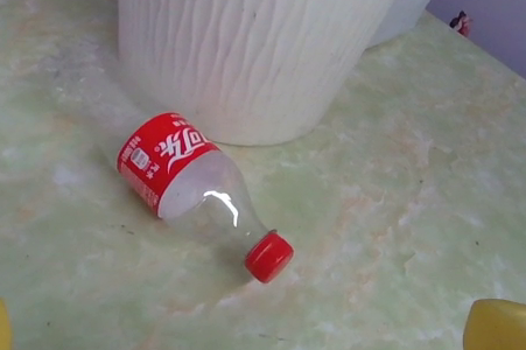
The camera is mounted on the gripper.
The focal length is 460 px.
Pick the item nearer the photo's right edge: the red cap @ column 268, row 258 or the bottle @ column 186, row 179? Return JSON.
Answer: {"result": "the red cap"}
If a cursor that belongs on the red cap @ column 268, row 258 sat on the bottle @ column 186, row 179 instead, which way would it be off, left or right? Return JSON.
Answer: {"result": "left"}
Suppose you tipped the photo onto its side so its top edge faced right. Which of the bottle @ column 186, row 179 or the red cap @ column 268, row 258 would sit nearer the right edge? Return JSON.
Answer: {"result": "the bottle"}
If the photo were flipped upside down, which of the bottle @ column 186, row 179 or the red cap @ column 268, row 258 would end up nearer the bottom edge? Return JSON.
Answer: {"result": "the bottle"}
